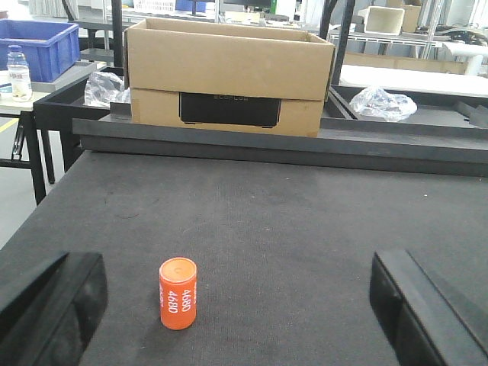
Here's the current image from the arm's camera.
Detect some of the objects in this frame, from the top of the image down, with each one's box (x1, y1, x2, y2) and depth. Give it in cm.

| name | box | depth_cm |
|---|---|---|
| brown cardboard box | [126, 18, 334, 136] | 85.1 |
| blue plastic crate | [0, 19, 80, 82] | 140.0 |
| clear plastic bottle | [7, 45, 32, 101] | 124.1 |
| clear plastic bag | [85, 72, 130, 108] | 137.7 |
| clear plastic bag | [350, 86, 417, 122] | 166.3 |
| orange bottle | [159, 257, 197, 330] | 45.8 |

